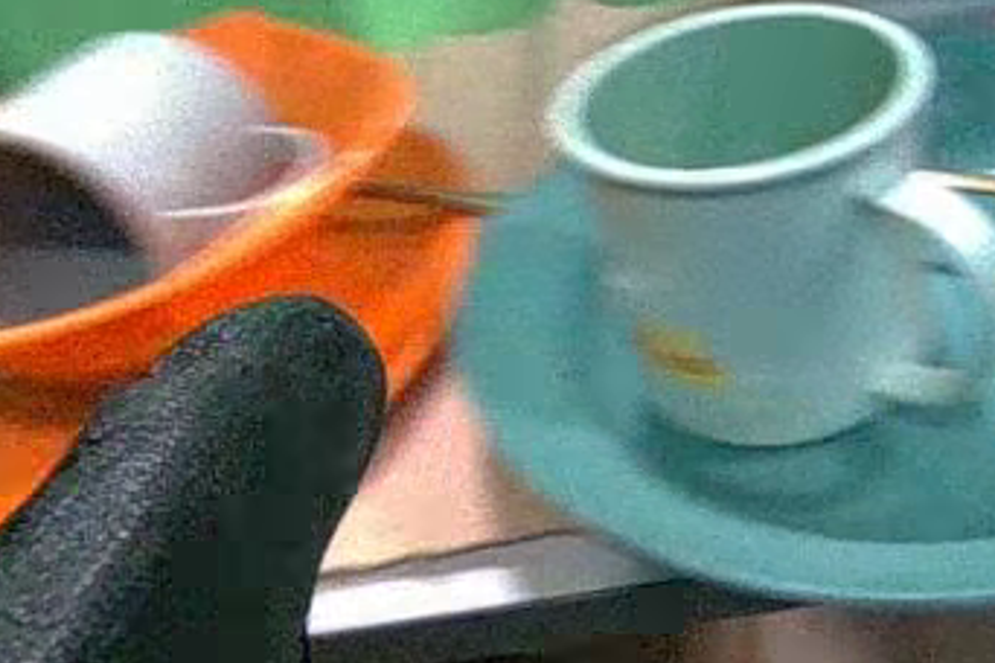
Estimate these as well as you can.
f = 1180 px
**Question:** Tell me if the mug at pixel (x=775, y=225) is wider than 10 centimeters. (yes/no)
**Answer:** No

**Question:** Roughly how long would you say the mug at pixel (x=775, y=225) is in cm? Leave out the unit.
**Answer:** 10.3

**Question:** Work out how far the mug at pixel (x=775, y=225) is from the camera's viewpoint. (Unit: cm) Leave out the unit.
**Answer:** 23.6

